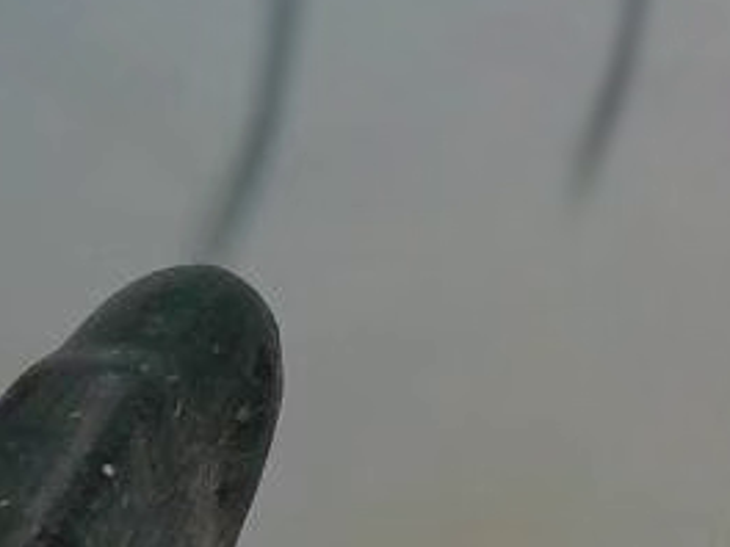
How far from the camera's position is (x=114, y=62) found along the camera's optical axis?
142mm

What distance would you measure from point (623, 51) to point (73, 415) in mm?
122

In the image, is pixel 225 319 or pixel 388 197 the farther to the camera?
pixel 388 197

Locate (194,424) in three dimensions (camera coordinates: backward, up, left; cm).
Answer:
(-8.5, -1.1, 1.2)

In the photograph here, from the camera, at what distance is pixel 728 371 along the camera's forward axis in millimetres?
197

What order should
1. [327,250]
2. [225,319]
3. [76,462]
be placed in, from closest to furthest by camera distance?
[76,462] → [225,319] → [327,250]

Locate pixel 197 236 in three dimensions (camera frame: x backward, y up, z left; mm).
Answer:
(-152, 5, 21)

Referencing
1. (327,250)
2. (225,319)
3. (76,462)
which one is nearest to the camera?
(76,462)

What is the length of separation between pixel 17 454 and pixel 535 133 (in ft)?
0.369

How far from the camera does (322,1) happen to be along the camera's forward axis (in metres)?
0.150

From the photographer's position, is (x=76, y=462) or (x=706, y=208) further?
(x=706, y=208)

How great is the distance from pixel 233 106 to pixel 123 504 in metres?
0.085

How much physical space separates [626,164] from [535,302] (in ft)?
0.088

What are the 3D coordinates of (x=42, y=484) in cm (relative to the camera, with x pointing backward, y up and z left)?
(-6.9, -1.2, 1.8)

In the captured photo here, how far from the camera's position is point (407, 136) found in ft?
0.525

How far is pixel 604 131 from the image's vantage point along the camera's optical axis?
174mm

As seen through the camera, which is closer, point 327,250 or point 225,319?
point 225,319

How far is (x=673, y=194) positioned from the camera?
0.182 m

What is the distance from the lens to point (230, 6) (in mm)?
146

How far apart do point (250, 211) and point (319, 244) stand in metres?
0.011

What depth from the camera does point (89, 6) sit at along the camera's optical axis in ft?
0.459

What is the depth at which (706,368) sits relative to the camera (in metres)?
0.194
